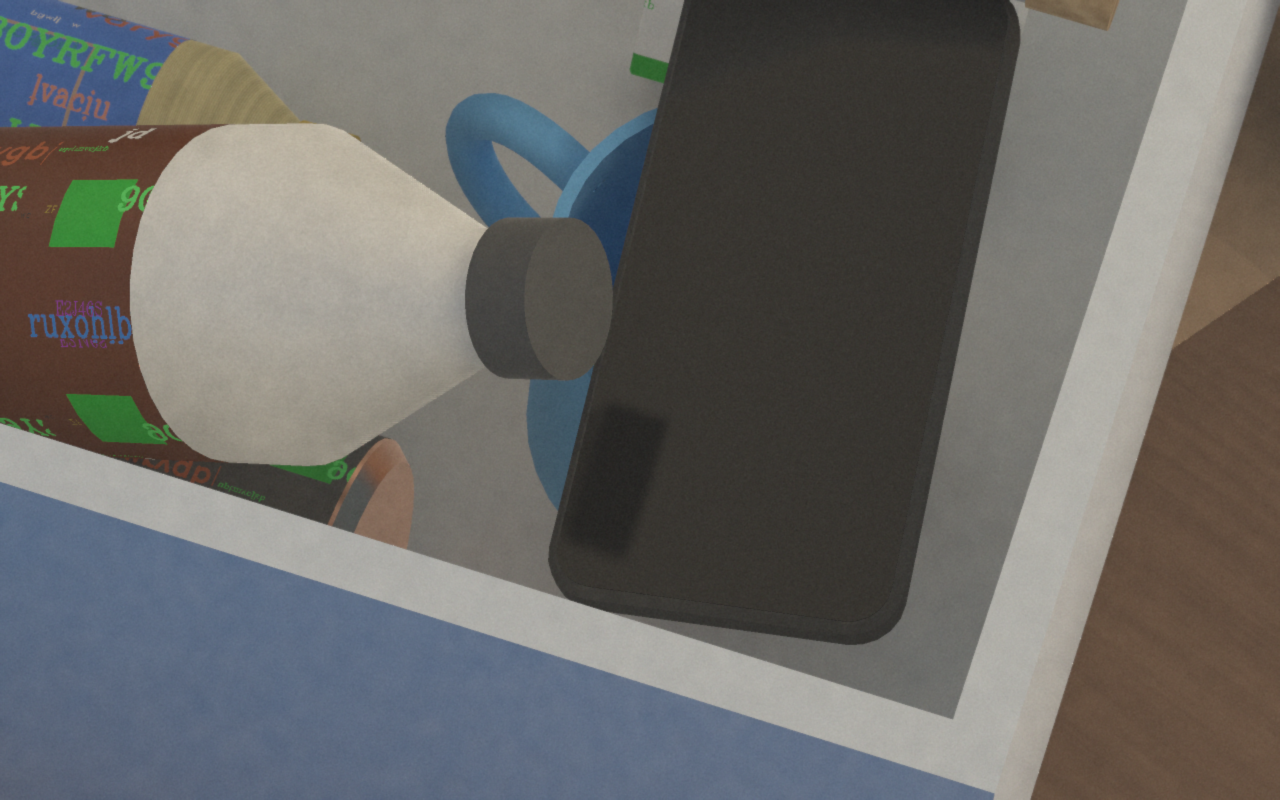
From this vantage point, how far off is the bottle near column 263, row 292 (meters)? -> 0.695m
More than 1m between the camera and pixel column 271, row 365? Yes or no? -> No
What is the depth value of pixel column 23, row 500 (meters)? -> 0.650m
Which is the far one, pixel column 897, row 740 or pixel column 525, row 404? -> Pixel column 525, row 404
Quick one: depth of pixel column 889, row 306 (meters)? -> 0.728m
closest to cam between pixel column 1076, row 15 and pixel column 805, row 785? -> Pixel column 805, row 785
how far is the bottle near column 263, row 292 from pixel column 23, row 500 in real life
(in meters) -> 0.069m
